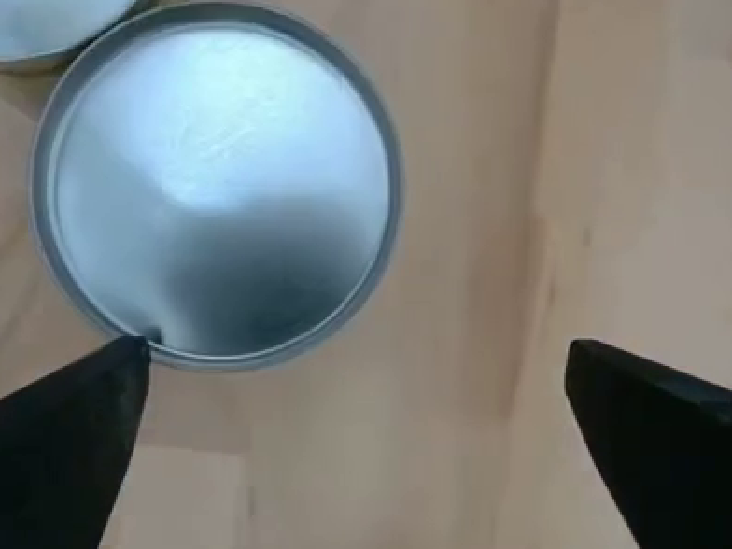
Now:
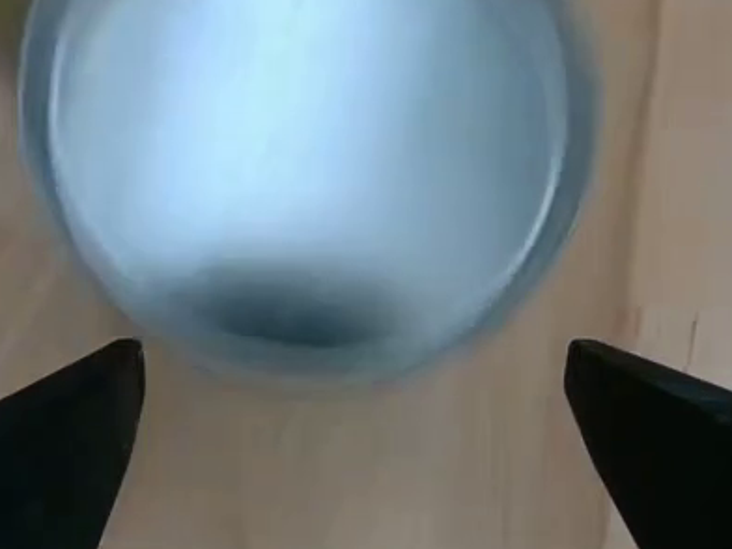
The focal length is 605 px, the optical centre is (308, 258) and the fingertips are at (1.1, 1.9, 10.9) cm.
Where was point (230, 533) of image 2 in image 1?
[238, 427]
